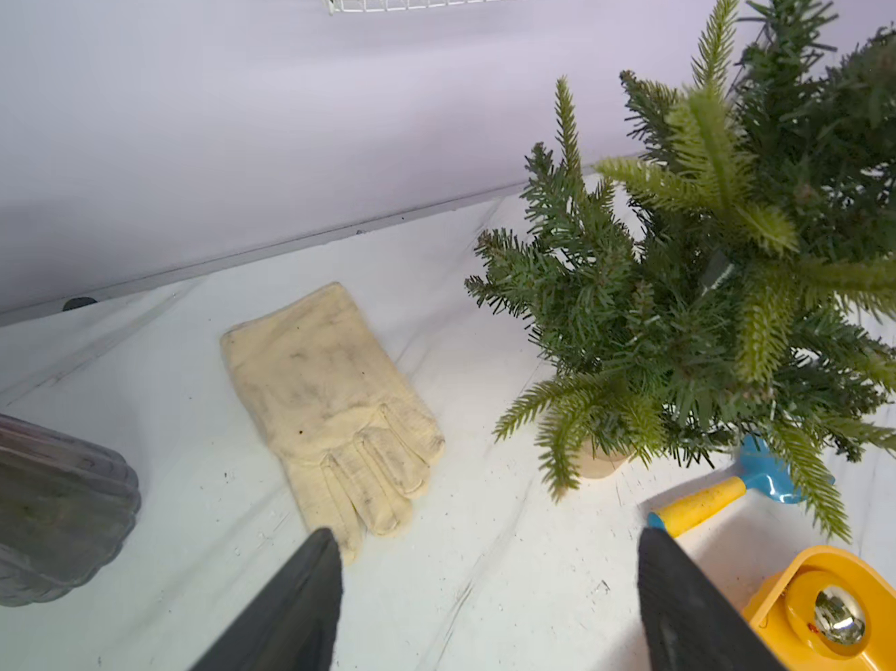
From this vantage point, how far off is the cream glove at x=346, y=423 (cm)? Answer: 43.0 centimetres
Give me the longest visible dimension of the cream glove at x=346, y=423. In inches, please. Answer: 9.6 inches
